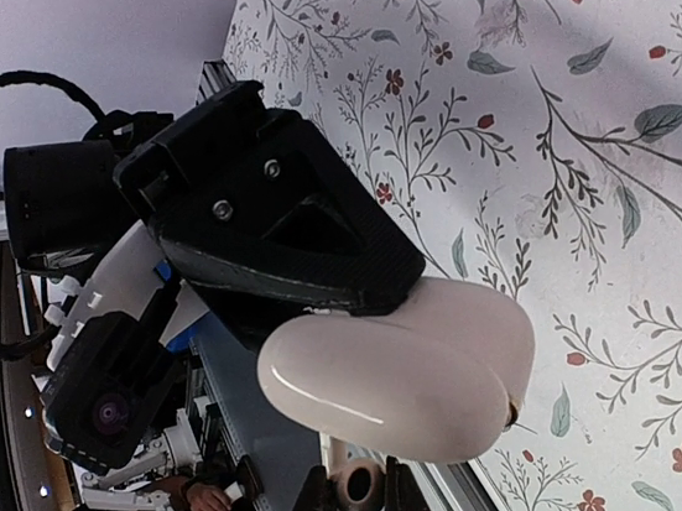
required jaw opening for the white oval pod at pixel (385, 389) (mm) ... 23
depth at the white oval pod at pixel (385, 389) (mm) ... 70
